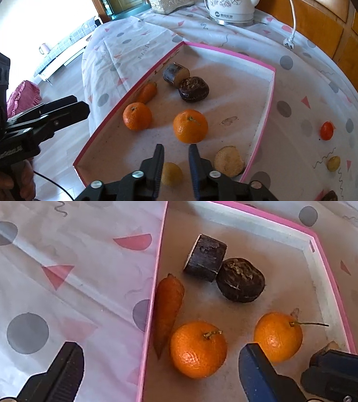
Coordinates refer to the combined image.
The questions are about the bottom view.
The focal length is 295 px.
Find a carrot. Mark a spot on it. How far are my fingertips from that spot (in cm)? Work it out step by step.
Where the fingertips would meet: at (159, 345), depth ≈ 13.1 cm
Carrot: at (168, 309), depth ≈ 21.4 cm
Forward = object depth - fingertip depth = 21.4 - 13.1 = 8.3 cm
Right of the fingertips ≈ 0.6 cm
Down from the fingertips ≈ -0.5 cm
Total distance = √(forward² + right² + down²) = √(8.3² + 0.6² + (-0.5)²) = 8.3 cm
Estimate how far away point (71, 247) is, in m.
0.25
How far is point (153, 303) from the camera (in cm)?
19.8
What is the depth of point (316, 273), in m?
0.30
